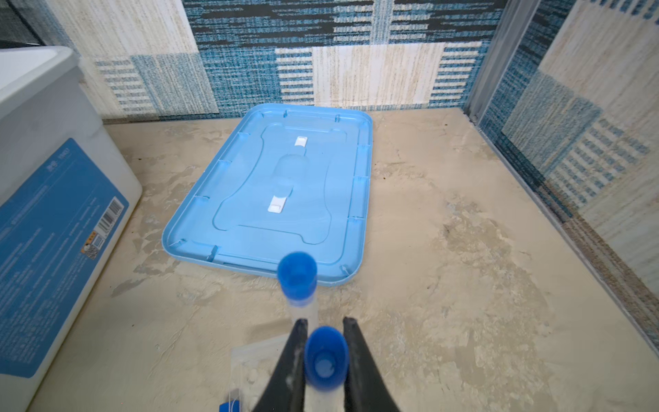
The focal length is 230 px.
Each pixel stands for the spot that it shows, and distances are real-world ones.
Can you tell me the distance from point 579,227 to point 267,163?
18.50 inches

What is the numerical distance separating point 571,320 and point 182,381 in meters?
0.378

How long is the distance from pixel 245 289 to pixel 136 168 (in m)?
0.295

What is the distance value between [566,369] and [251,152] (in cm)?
44.8

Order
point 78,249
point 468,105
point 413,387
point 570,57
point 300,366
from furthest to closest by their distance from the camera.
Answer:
point 468,105 → point 570,57 → point 78,249 → point 413,387 → point 300,366

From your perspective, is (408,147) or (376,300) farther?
(408,147)

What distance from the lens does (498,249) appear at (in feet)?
0.927

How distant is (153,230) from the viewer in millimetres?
308

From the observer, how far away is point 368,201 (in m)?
0.333

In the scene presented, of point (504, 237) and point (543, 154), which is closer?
point (504, 237)

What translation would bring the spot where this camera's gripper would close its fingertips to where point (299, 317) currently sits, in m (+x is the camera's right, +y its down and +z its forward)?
(-0.015, 0.014, 0.045)

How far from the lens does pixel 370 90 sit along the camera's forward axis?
1.624ft

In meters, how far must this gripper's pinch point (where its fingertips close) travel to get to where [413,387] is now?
0.165

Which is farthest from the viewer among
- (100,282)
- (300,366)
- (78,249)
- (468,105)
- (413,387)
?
(468,105)

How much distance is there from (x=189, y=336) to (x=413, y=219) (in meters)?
0.284

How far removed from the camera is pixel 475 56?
0.459 meters

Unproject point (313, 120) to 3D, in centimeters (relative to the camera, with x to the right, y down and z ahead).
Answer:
(-2.5, -15.0, 45.4)

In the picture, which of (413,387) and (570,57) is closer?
(413,387)

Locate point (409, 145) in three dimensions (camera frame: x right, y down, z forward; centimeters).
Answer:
(14.9, -9.6, 41.3)

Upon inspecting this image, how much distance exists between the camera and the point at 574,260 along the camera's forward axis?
273mm

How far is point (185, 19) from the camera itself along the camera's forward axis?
39.8 centimetres

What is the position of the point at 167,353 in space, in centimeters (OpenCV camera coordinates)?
(-15.0, 13.4, 22.0)

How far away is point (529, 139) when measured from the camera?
0.405 m

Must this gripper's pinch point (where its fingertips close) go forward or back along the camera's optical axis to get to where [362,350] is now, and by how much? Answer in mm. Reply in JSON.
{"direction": "back", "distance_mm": 19}

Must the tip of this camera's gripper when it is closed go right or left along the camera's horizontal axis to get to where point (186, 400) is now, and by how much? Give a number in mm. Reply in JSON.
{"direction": "left", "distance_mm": 118}

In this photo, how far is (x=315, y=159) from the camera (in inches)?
15.06

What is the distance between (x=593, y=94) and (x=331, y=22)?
398mm
